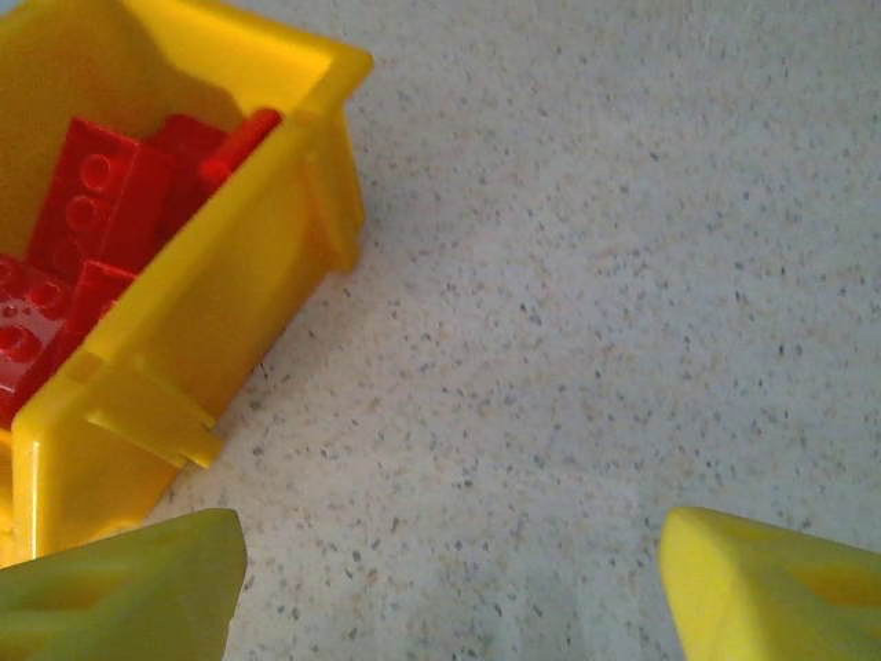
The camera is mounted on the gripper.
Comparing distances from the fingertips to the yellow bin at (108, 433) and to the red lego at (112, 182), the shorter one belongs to the yellow bin.
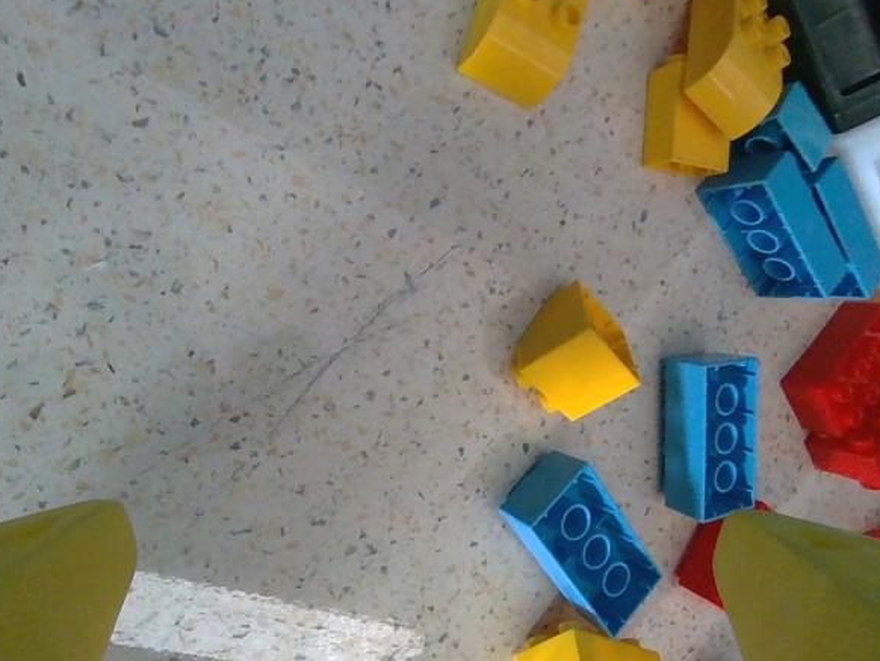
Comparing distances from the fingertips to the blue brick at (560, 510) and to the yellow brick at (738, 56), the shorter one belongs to the blue brick.
